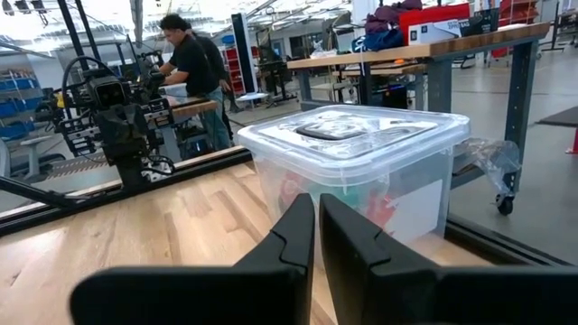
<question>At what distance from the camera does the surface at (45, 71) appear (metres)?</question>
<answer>roughly 4.444 m</answer>
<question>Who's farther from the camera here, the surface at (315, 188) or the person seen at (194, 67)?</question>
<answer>the person seen at (194, 67)</answer>
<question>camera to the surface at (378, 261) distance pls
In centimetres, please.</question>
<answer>roughly 6.1 cm</answer>
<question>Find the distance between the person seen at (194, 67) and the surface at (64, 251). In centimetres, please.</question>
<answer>roughly 231.6 cm</answer>
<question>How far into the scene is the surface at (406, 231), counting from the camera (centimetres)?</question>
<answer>roughly 31.6 cm</answer>
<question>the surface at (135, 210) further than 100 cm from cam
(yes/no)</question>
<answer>no</answer>
